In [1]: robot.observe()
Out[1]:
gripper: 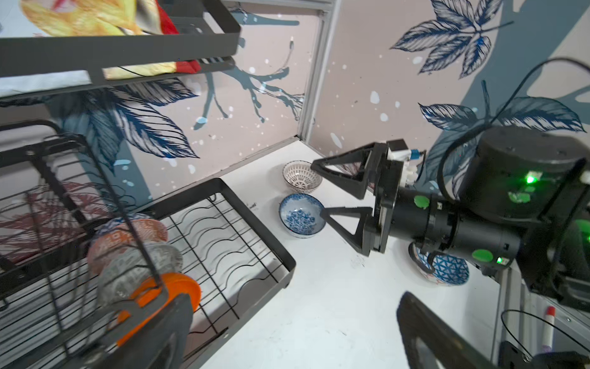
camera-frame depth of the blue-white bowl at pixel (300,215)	56.4 centimetres
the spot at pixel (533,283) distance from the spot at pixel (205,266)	45.7 centimetres
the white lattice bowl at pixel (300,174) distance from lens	65.4 centimetres
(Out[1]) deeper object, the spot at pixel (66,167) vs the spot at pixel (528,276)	the spot at pixel (66,167)
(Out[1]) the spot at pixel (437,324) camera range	7.3 centimetres
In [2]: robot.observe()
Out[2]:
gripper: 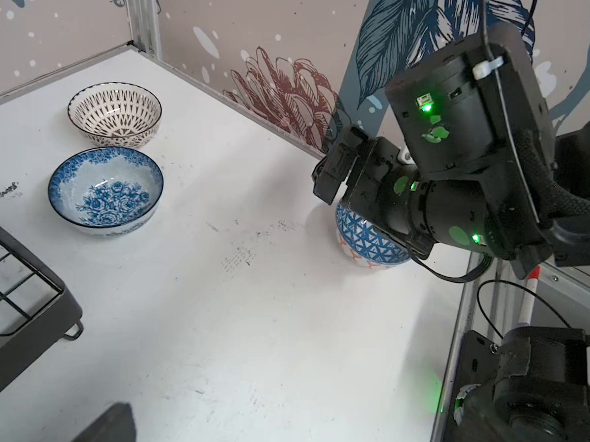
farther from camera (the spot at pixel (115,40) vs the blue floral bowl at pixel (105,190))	the spot at pixel (115,40)
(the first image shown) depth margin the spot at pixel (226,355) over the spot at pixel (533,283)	16.8 centimetres
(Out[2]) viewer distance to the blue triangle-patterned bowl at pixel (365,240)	41.5 centimetres
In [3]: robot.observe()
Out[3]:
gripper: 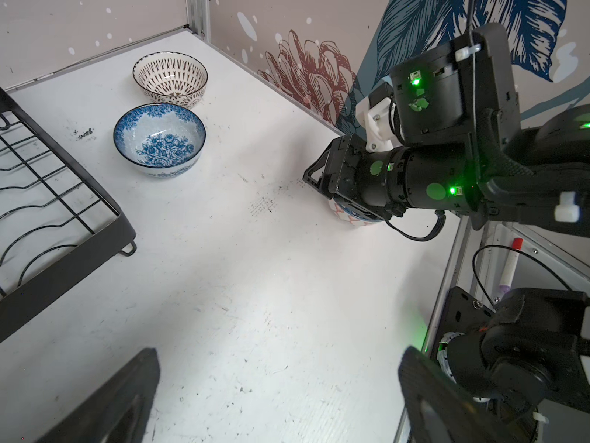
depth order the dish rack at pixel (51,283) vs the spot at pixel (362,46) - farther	the spot at pixel (362,46)
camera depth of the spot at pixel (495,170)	17.2 centimetres
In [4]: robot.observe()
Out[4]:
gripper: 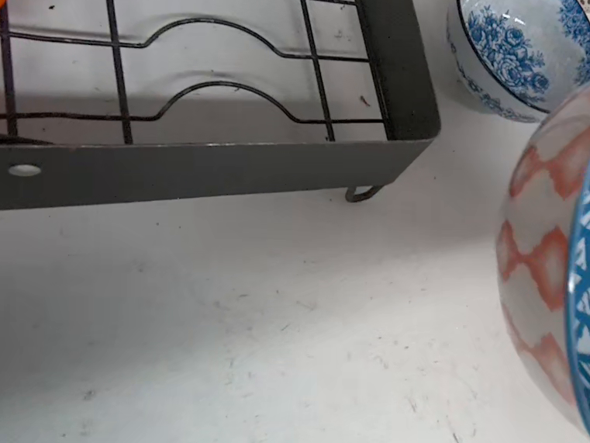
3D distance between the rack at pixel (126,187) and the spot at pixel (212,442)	10.5 centimetres
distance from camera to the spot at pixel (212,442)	24.6 centimetres
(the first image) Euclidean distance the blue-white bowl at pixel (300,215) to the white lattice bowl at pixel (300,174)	13.9 centimetres
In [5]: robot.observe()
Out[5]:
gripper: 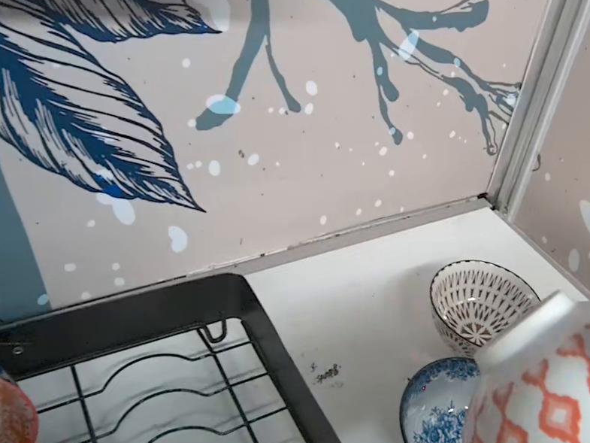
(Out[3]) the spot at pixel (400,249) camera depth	41.3 centimetres
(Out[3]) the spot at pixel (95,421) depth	6.1 centimetres
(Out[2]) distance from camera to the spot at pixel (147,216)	38.8 centimetres
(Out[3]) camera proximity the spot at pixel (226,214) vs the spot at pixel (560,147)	the spot at pixel (560,147)
